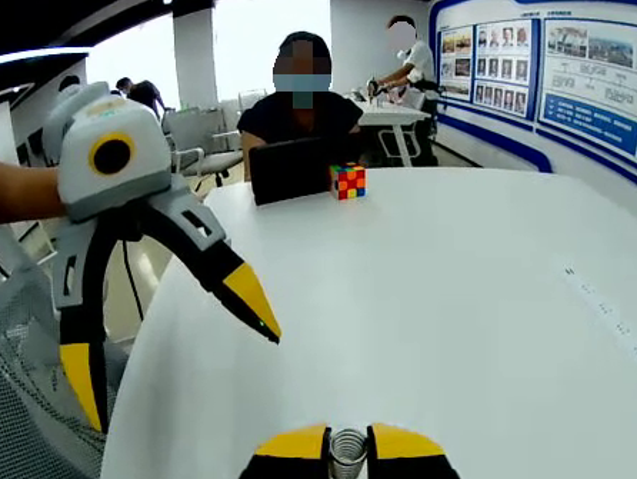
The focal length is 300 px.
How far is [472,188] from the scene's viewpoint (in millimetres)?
609

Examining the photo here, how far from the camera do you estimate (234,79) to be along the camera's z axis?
3929 millimetres

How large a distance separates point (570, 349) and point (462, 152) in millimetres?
3877

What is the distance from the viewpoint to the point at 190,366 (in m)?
0.26

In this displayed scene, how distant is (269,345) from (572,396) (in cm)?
30.1

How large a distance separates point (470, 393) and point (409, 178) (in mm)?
542

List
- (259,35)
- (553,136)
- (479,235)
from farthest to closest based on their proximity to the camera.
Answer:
(259,35) > (553,136) > (479,235)

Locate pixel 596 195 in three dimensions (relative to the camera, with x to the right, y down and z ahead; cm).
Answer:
(84.1, -18.3, 63.1)

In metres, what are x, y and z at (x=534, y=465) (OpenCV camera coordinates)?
(0.161, 0.165, 0.133)

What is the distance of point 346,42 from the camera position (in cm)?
376.0

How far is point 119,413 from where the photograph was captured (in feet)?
0.68

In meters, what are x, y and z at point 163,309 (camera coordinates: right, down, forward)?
(-0.198, 0.080, 0.338)

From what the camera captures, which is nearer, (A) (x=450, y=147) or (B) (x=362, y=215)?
(B) (x=362, y=215)

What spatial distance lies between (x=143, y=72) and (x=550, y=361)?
528.2cm

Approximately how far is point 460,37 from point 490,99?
1074mm

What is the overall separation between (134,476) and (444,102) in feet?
15.00

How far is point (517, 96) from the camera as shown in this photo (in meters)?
2.23

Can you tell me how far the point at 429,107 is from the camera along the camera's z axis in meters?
2.28

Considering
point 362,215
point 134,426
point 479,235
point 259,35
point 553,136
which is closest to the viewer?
point 134,426

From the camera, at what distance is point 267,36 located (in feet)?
11.95

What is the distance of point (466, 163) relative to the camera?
3.46 m

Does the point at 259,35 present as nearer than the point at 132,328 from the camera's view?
No

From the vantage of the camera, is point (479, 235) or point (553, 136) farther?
point (553, 136)
